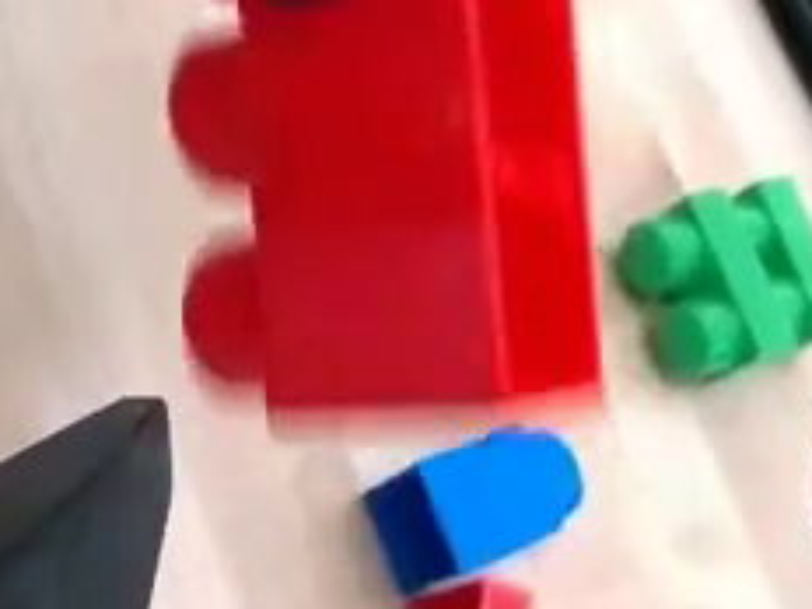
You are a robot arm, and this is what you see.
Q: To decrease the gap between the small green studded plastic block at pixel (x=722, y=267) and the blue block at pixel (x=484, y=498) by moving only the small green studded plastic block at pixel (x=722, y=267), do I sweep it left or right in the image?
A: left
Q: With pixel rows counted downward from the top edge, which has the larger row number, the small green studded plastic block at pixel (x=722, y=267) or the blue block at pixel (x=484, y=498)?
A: the blue block
